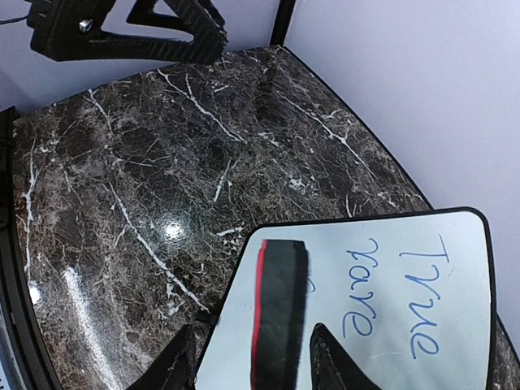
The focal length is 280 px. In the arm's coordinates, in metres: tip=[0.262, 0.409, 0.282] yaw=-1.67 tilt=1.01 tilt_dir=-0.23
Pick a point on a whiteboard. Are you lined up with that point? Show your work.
Whiteboard: at (401, 286)
Spot straight below the gripper: (213, 343)
Error right in the image ~ 0.158 m
Error up in the image ~ 0.040 m
Image right, in the arm's axes = (cos(yaw), sin(yaw)) = (cos(-1.67), sin(-1.67)) = (-0.099, -0.995)
Image up, in the arm's axes = (-sin(yaw), cos(yaw)) = (0.995, -0.099)
Move = error right * image right + error up * image up = 0.158 * (-0.099, -0.995) + 0.040 * (0.995, -0.099) = (0.024, -0.161) m
Target = tip + move = (0.262, 0.409) + (0.024, -0.161) = (0.286, 0.248) m
Length of the move = sqrt(0.024**2 + (-0.161)**2) = 0.163 m
Lined up (within 0.02 m)? 0.163 >= 0.02, so no
